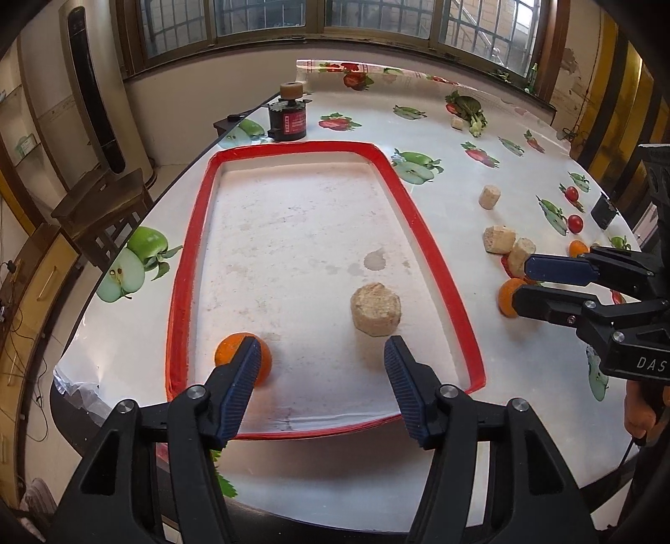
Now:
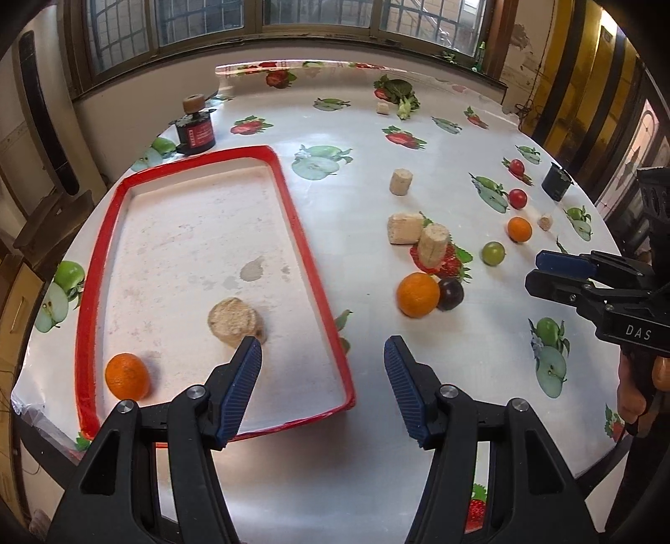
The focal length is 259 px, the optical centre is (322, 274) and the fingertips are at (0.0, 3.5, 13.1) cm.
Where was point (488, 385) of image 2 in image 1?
[556, 382]
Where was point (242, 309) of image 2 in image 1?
[387, 295]
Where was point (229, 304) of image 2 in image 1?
[374, 288]
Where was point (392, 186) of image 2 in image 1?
[482, 199]
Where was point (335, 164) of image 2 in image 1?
[429, 172]
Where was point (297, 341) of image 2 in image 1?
[426, 330]
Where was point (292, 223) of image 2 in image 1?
[411, 220]
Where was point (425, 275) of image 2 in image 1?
[520, 281]
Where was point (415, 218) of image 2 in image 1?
[509, 231]
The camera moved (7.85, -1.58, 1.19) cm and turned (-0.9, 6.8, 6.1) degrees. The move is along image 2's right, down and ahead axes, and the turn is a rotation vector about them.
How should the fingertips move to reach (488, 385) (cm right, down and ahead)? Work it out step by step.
In image 1: (556, 382)
Lens distortion: too large to triangulate
Depth by eye: about 16.8 cm
Right of the camera: about 13.8 cm
Down from the camera: about 9.3 cm
Offset = (right, down, depth) - fingertips = (13.8, 9.3, 16.8) - (0.0, 3.5, 13.1) = (13.8, 5.8, 3.7) cm
Is that point where the fingertips would close? no
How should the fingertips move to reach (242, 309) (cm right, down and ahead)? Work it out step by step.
In image 1: (387, 295)
Lens distortion: small
With the camera's turn undone = (387, 295) rotated by (0.9, -6.8, -6.1) degrees = (357, 285)
Shift in x = 357 - 242 = 115 px
Pixels from centre = 357 - 322 = 35 px
Depth = (focal length * move right - pixels from centre * move ahead) / shift = (259 * 7.85 - 35 * 1.19) / 115 = (2033.15 - 41.65) / 115 = 1991.5 / 115 = 17.3 cm
Right of the camera: about -5.5 cm
Down from the camera: about 2.5 cm
Offset = (right, down, depth) - fingertips = (-5.5, 2.5, 17.3) - (0.0, 3.5, 13.1) = (-5.5, -1.0, 4.2) cm
Is that point where the fingertips would close? no
